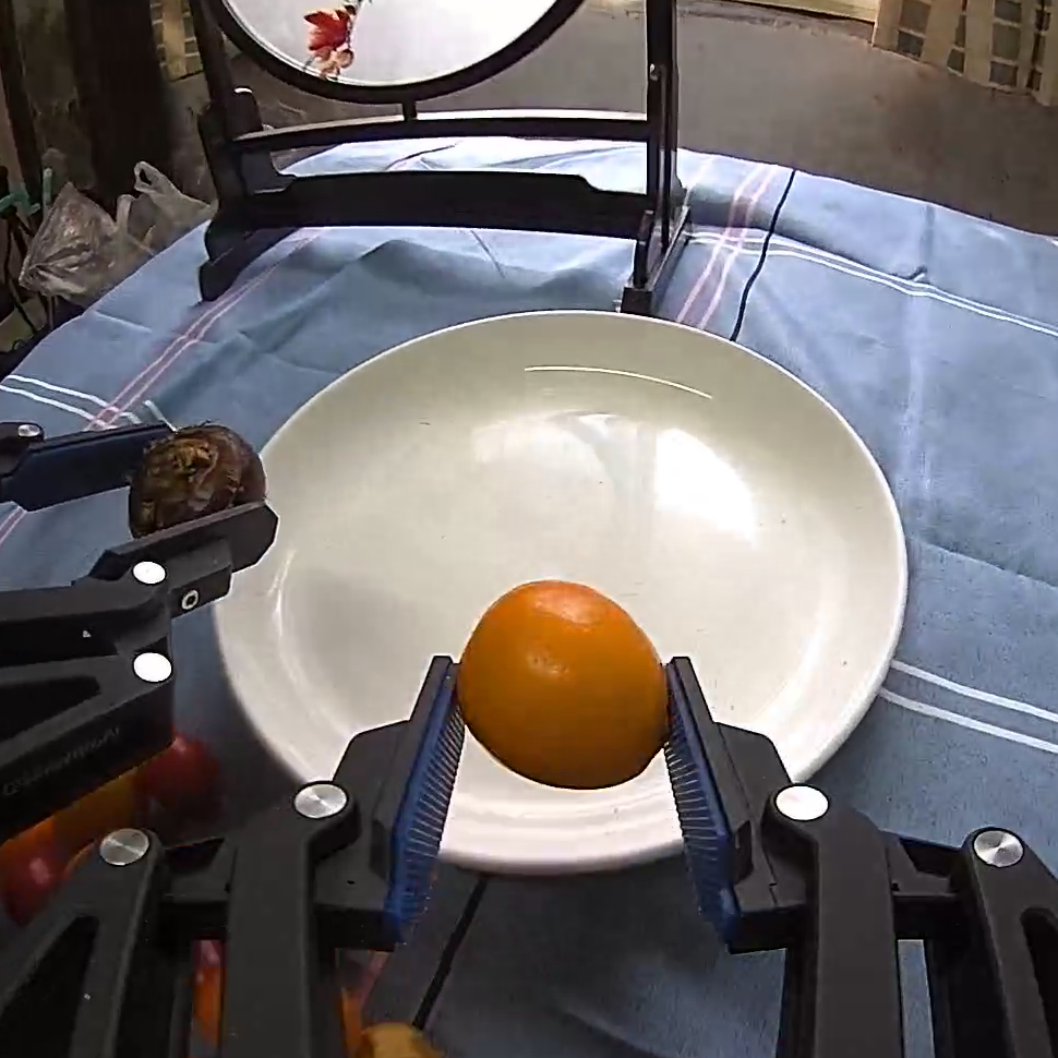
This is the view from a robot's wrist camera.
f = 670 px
Between saying the brown fruit seen at 192,473 is on the photo's right and saying it is on the photo's left, which is accurate, the second or the first? The second
Would the orange seen at 566,686 have to move leftward in the image to sit directly above or below the brown fruit seen at 192,473? Yes
Tearing strips off a print of this image starting at its top, which of the brown fruit seen at 192,473 or the orange seen at 566,686 is torn away first? The brown fruit
At a constant speed, which of the orange seen at 566,686 or the brown fruit seen at 192,473 would the camera reach sooner if heading straight for it? The orange
